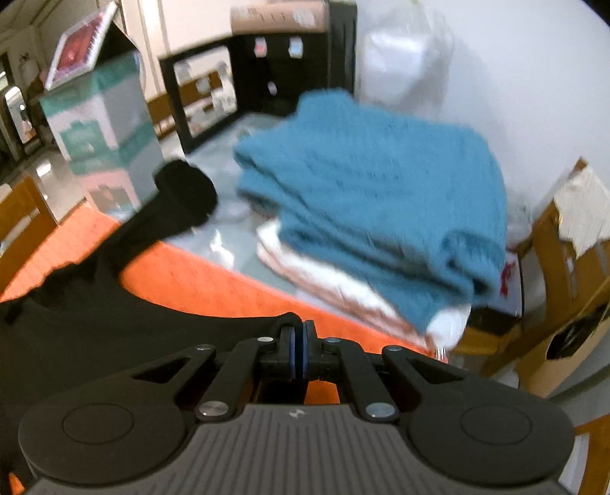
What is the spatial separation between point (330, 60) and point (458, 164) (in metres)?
0.492

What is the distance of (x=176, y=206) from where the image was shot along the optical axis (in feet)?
1.415

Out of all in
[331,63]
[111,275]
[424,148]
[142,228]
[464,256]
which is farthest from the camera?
[331,63]

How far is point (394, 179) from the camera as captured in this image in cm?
25.7

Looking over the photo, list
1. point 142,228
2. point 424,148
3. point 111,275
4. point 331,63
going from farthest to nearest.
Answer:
point 331,63, point 142,228, point 111,275, point 424,148

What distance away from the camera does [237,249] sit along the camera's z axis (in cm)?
43.0

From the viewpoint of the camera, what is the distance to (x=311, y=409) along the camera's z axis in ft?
0.185

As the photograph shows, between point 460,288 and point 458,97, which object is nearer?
point 460,288

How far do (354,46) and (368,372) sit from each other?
34.09 inches

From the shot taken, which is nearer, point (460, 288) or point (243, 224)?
point (460, 288)

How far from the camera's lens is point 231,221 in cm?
47.2

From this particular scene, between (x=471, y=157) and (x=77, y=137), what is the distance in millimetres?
606

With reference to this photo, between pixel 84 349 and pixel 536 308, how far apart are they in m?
1.043

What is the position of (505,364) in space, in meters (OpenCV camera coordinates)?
(0.619, 0.318, 0.644)

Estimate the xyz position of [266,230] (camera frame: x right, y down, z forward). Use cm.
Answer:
(-3.9, -3.4, 33.0)

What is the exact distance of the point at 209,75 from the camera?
593 millimetres

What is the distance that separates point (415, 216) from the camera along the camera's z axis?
0.224 metres

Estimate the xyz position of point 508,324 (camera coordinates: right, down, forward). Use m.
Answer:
(0.567, 0.179, 0.602)

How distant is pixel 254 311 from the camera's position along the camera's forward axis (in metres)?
0.358

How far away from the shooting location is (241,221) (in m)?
0.469

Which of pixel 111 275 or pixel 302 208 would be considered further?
pixel 111 275

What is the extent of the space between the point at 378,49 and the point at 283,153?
0.287m

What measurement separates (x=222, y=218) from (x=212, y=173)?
160mm
